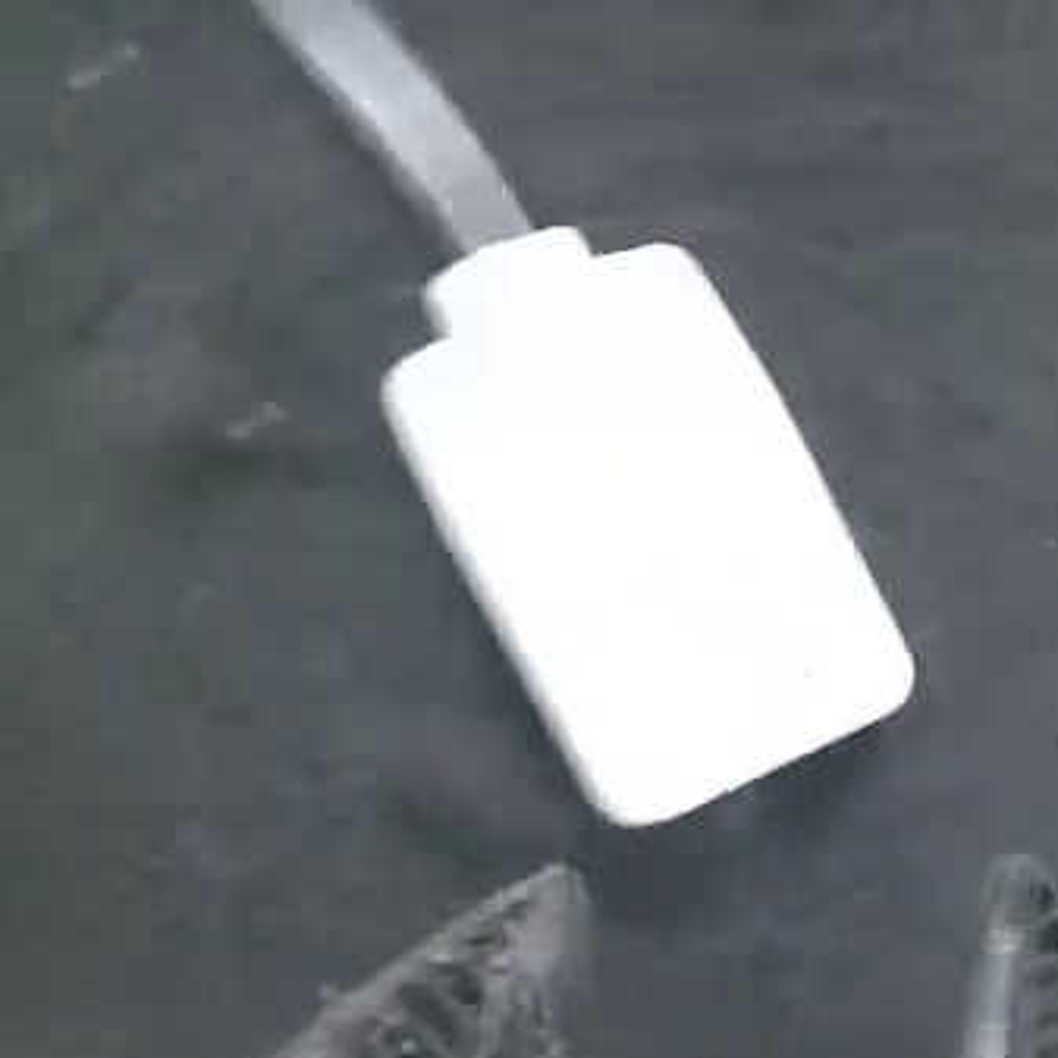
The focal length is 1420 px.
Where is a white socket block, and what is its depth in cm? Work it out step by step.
Position in the image: (645, 519)
Endpoints: (399, 444), (713, 287)
Size in the image = √((713 − 399)² + (444 − 287)²) = 351 px
Physical size ≈ 3.5 cm
Depth = focal length × physical size / size in the image = 1420 × 3.5 / 351 = 14.2 cm
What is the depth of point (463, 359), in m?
0.139
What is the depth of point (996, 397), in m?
0.148
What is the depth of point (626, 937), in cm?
15.0
